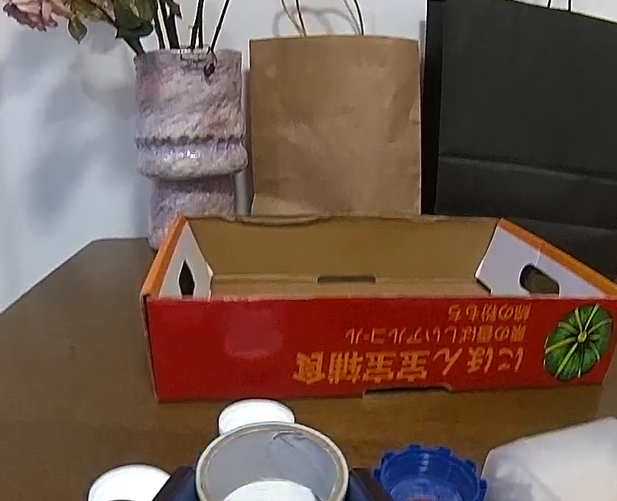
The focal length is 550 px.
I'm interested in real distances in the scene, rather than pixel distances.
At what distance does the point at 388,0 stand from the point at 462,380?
0.52m

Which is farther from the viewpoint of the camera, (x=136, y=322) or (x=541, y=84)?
(x=541, y=84)

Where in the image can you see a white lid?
(256, 418)

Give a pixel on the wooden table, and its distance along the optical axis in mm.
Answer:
[21, 370], 357 mm

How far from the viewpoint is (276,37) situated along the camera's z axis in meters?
0.64

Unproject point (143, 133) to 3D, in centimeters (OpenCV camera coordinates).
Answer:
(-18.5, -13.9, 59.8)

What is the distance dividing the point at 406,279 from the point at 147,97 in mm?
347

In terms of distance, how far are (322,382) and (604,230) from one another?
47.4 cm

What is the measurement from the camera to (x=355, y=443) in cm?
29.3

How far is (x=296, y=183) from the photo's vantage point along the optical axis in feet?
2.19

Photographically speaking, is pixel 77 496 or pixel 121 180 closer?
pixel 77 496

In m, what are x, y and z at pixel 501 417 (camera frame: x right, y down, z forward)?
(0.124, 0.102, 0.320)

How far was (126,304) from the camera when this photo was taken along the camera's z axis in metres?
0.48

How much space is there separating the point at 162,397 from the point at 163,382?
1.1 cm

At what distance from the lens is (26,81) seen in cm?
69.1

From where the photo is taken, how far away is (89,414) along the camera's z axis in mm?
309

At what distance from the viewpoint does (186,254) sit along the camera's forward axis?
0.46m

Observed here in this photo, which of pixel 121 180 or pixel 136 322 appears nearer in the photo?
pixel 136 322

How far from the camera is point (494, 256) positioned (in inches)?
21.52
